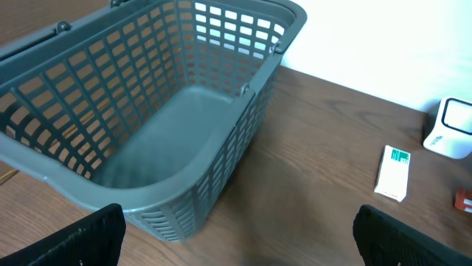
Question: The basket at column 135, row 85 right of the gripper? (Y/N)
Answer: N.

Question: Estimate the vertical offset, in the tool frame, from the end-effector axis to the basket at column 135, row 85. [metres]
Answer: Down: 0.051 m.

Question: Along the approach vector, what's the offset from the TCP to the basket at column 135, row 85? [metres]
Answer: 0.395 m.

